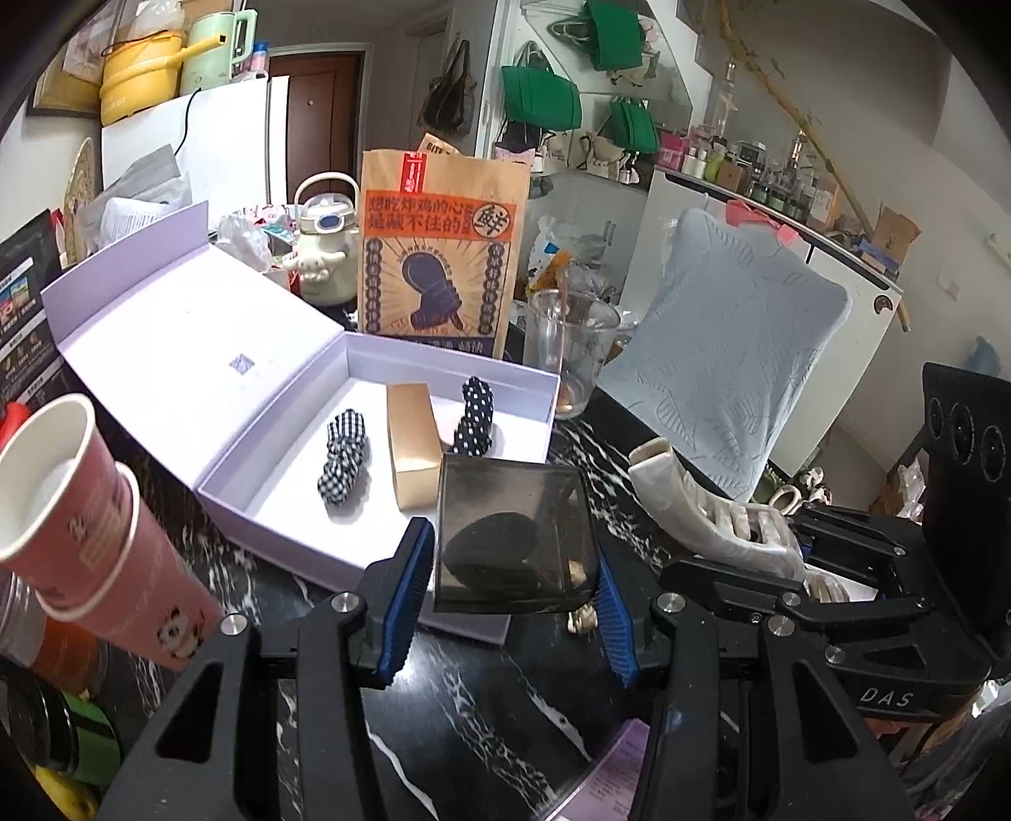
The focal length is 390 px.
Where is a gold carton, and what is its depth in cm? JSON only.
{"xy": [414, 455], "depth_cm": 26.3}
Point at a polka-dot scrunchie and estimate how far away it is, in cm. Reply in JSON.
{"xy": [474, 417], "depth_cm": 30.0}
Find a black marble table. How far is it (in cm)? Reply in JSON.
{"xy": [493, 714], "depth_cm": 18.3}
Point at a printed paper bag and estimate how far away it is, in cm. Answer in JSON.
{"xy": [436, 253], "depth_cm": 32.8}
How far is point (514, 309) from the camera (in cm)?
203.5
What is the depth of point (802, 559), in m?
0.099
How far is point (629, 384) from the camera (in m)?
0.854
